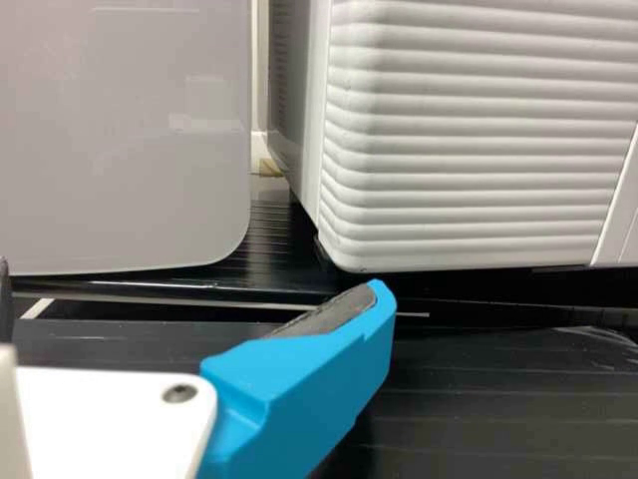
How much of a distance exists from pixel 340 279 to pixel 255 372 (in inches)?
8.42

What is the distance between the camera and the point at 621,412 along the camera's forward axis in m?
0.217

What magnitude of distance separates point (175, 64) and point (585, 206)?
23.5 centimetres

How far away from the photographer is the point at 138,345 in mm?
241

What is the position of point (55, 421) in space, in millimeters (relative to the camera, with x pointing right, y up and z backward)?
(-39, -27, -66)

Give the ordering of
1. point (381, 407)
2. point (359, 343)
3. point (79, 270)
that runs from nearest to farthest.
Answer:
point (359, 343), point (381, 407), point (79, 270)

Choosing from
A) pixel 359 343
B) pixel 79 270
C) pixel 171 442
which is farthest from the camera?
pixel 79 270

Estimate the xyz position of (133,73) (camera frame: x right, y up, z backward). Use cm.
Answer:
(-9.6, 8.6, -23.5)

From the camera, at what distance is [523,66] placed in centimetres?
21.2

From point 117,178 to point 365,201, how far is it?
14.2 centimetres

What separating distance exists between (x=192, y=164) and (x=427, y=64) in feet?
0.457

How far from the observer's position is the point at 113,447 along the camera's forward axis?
0.207ft

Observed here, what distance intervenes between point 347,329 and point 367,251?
0.457 feet

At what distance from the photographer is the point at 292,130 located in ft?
1.135

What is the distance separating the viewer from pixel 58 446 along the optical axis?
0.203 ft

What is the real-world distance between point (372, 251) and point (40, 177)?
0.615 ft

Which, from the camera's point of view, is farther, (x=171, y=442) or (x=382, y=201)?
(x=382, y=201)

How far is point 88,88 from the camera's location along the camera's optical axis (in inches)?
9.22

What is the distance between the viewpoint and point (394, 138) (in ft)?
0.716

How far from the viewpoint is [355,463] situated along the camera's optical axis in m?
0.180

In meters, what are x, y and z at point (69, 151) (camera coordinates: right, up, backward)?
(-0.136, 0.048, -0.246)

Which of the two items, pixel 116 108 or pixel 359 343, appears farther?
pixel 116 108

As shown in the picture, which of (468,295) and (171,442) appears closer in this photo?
(171,442)
